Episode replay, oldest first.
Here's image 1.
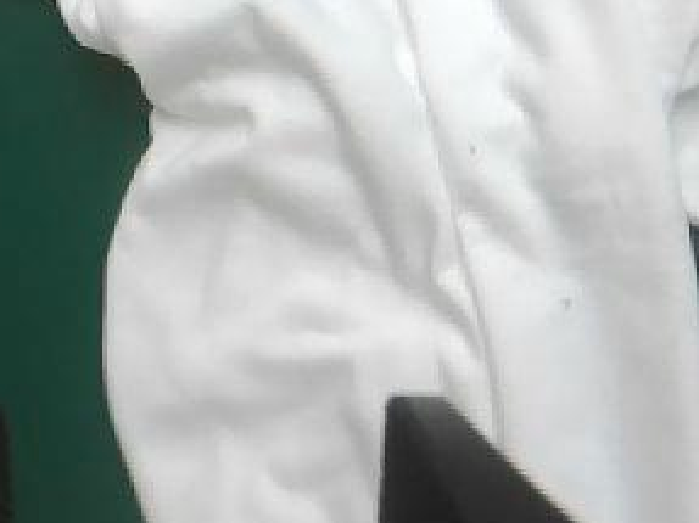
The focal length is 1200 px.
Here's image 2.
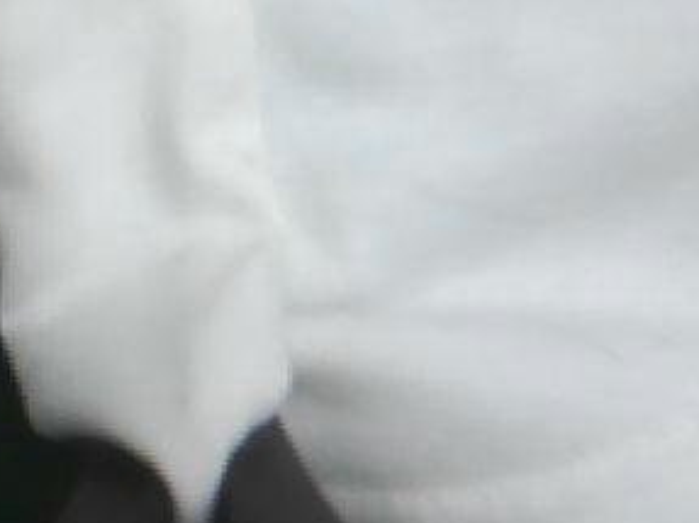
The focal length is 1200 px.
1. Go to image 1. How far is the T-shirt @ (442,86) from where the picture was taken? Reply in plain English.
I'd say 39.6 cm.
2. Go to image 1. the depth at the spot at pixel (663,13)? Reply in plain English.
Somewhere near 38.0 cm.
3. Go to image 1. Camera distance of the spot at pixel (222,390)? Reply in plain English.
Roughly 41.4 cm.
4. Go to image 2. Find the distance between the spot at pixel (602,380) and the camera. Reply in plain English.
I'd estimate 14.9 cm.
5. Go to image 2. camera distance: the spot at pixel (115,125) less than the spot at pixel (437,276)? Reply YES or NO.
YES
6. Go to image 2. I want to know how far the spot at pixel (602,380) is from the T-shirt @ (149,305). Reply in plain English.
Somewhere around 5.8 cm.
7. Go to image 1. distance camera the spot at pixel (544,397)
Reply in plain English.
I'd estimate 37.2 cm.
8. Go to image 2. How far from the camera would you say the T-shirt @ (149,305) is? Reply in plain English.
Approximately 11.9 cm.
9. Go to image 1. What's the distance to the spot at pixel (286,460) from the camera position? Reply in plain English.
Its depth is about 40.2 cm.
